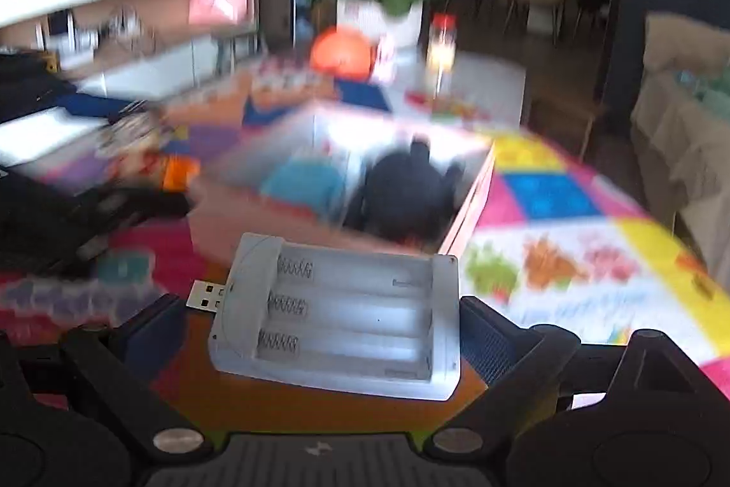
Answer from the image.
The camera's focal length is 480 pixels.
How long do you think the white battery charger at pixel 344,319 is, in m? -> 0.061 meters.
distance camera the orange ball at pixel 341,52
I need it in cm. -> 103.9 centimeters.
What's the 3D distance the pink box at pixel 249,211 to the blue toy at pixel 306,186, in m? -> 0.078 meters.
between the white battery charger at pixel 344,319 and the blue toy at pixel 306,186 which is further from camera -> The blue toy.
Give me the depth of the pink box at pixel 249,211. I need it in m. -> 0.335 meters.
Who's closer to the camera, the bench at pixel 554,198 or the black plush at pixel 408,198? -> The black plush.
